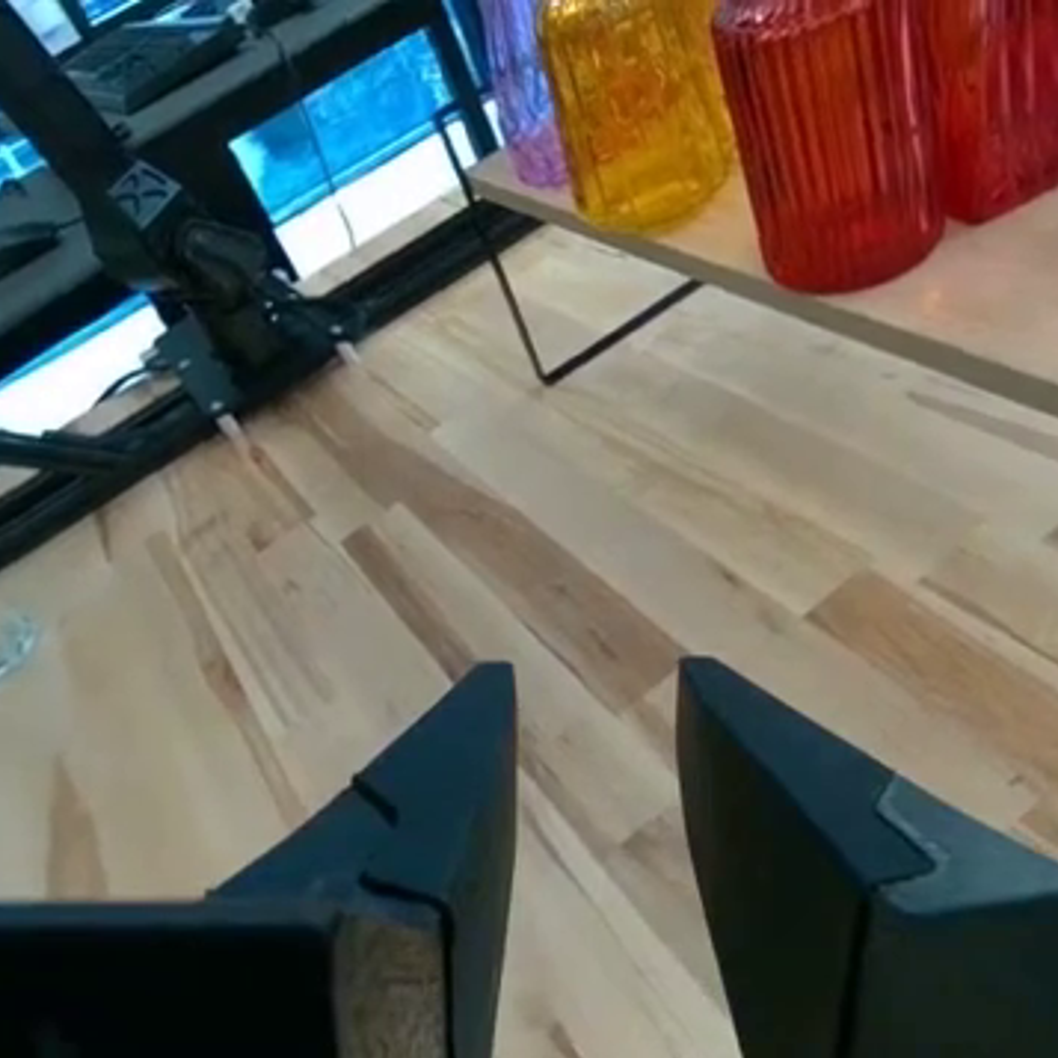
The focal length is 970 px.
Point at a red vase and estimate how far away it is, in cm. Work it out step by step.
Pixel: (822, 57)
Opposite edges: (742, 148), (931, 138)
Span in the image = √((931 - 742)² + (148 - 138)²) = 189 px
Actual span ≈ 5.7 cm
Depth = focal length · actual span / span in the image = 970 · 5.7 / 189 = 29.3 cm
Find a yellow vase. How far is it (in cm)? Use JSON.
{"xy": [638, 90], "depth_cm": 36.8}
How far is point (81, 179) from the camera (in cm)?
63.5
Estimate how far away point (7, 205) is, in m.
1.301
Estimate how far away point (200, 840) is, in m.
0.448
